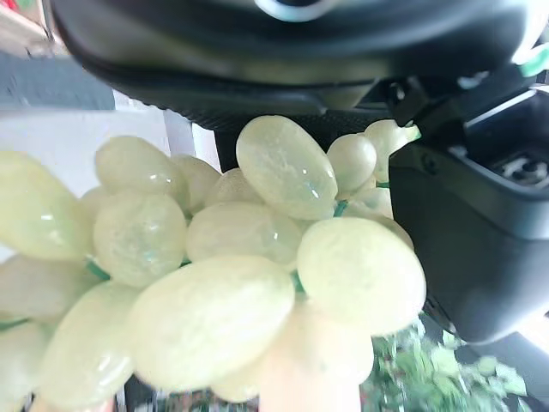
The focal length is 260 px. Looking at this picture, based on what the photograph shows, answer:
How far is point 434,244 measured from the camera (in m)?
0.071

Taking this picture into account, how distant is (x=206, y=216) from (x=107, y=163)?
32mm

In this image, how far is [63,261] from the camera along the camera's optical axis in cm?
6.9

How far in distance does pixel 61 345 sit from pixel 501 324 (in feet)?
0.367

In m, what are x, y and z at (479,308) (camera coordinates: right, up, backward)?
(0.048, -0.023, -0.064)

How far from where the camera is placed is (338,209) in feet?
0.275

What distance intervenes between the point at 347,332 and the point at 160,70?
74 mm

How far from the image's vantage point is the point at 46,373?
61mm

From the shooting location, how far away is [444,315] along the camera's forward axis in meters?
0.078

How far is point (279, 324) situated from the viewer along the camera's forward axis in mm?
60

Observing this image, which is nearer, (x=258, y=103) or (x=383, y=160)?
(x=258, y=103)

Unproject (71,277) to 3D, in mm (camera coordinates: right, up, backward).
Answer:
(-59, -17, -70)

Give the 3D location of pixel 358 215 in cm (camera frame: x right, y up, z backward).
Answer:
(2.3, 0.0, -8.4)

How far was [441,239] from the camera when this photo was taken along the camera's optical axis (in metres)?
0.068

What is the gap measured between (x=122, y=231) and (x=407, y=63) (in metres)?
0.076

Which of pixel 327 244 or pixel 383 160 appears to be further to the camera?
pixel 383 160

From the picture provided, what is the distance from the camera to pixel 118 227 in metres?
0.066

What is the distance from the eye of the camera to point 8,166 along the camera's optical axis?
0.199 ft

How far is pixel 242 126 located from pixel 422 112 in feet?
0.153

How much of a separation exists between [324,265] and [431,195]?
0.032 m
